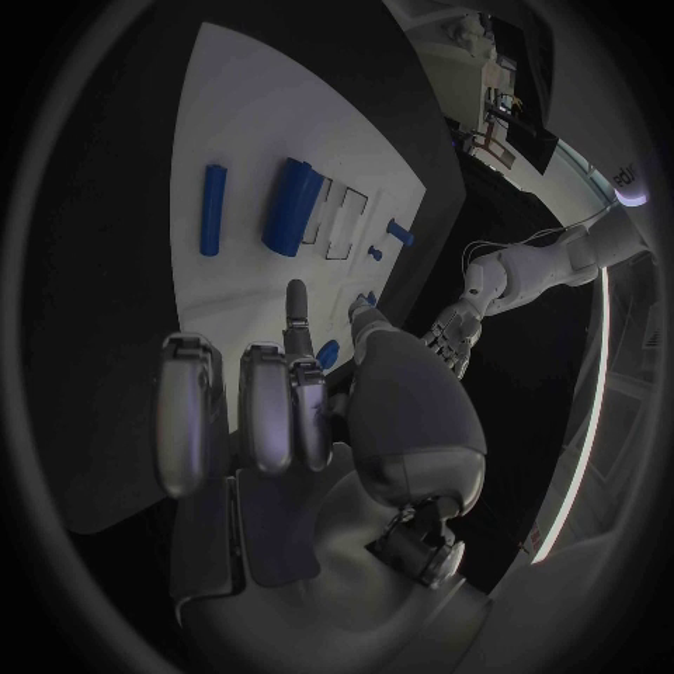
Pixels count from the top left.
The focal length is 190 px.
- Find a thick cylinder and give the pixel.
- (291, 207)
